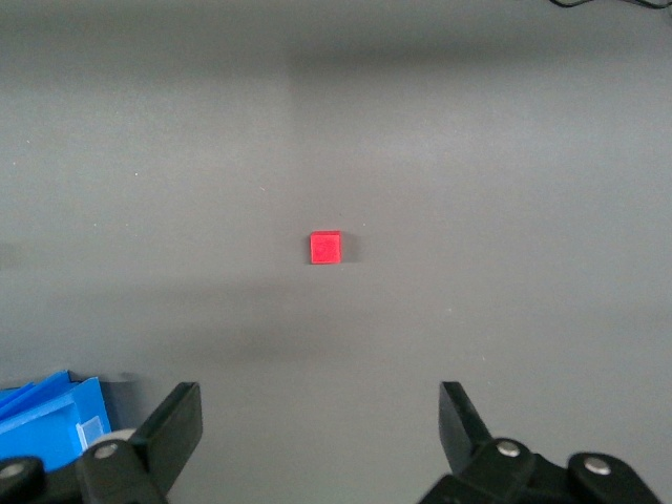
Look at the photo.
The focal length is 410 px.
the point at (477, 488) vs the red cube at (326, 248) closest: The point at (477, 488).
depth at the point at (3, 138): 21.1 inches.
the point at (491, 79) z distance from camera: 19.7 inches.
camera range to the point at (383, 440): 23.3 inches.
